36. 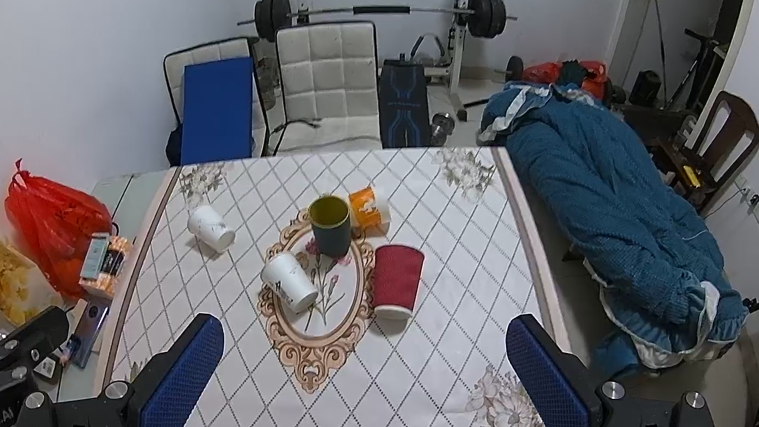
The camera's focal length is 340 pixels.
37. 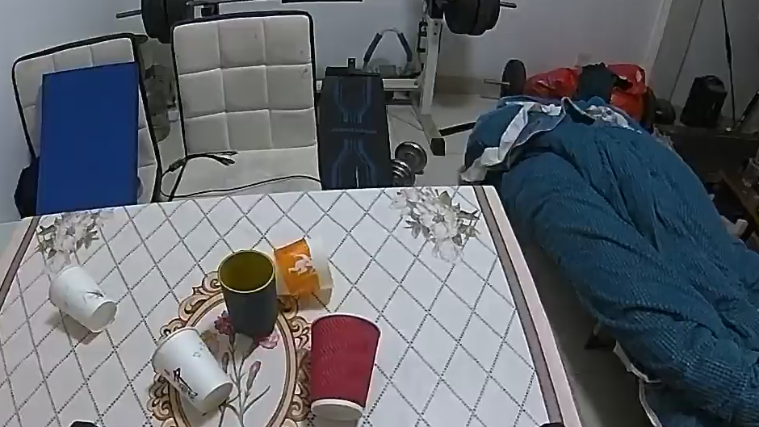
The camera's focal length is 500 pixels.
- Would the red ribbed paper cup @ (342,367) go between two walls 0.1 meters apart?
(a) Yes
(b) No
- (a)
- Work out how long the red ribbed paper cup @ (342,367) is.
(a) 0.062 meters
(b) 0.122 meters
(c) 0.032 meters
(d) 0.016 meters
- (b)
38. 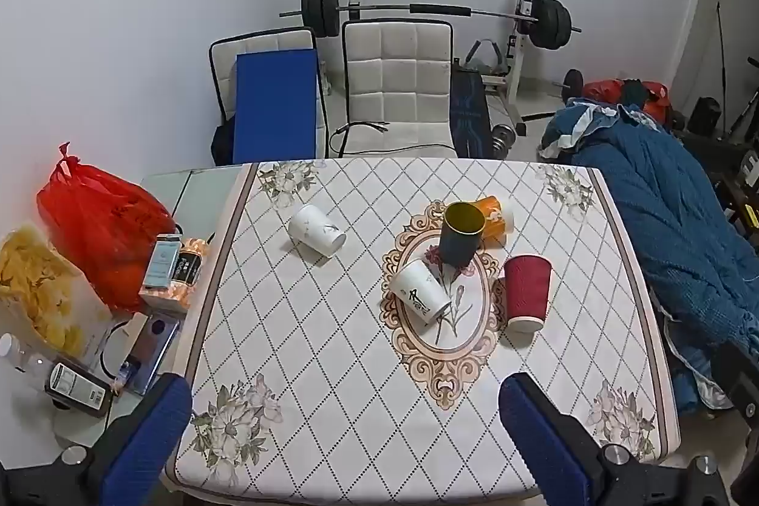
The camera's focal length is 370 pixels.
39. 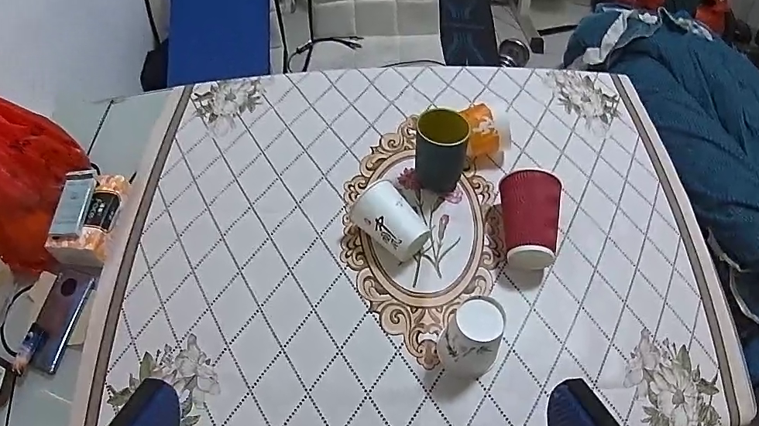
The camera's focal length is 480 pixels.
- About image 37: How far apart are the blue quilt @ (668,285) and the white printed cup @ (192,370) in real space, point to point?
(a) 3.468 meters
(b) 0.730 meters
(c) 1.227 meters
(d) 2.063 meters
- (c)
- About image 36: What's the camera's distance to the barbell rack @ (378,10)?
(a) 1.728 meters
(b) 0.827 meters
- (a)
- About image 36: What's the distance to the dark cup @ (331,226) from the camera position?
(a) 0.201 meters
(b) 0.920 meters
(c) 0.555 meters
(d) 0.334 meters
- (c)
